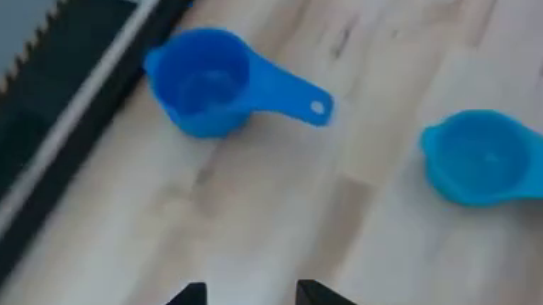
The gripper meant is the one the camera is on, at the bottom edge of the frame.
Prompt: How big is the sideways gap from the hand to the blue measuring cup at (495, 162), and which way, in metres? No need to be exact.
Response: 0.19 to the right

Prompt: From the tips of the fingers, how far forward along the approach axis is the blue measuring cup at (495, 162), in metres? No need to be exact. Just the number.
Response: 0.22

